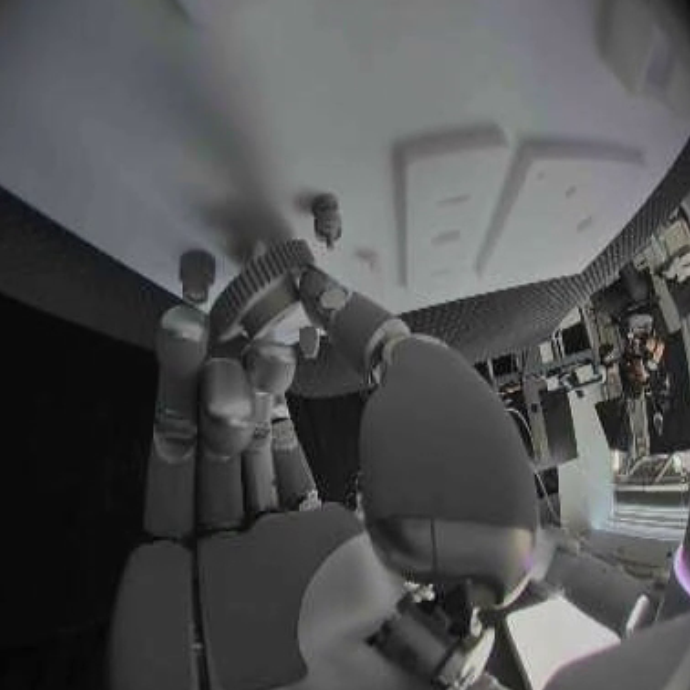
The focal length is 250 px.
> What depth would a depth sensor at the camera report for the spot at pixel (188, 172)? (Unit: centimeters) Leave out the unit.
8.1
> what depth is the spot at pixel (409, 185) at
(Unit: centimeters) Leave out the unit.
10.4
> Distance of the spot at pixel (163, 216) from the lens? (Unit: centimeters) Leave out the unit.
9.5
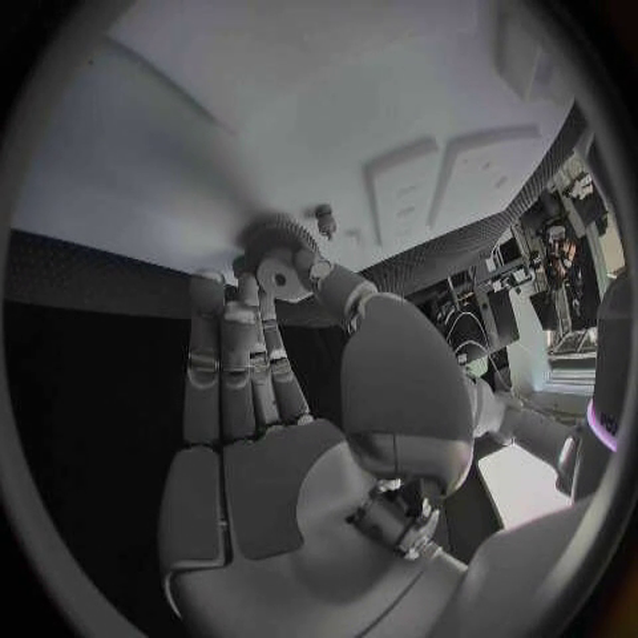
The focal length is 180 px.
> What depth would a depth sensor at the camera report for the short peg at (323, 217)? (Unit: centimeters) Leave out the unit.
12.0
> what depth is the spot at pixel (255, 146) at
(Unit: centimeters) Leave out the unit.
6.9
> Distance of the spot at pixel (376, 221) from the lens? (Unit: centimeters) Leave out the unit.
15.0
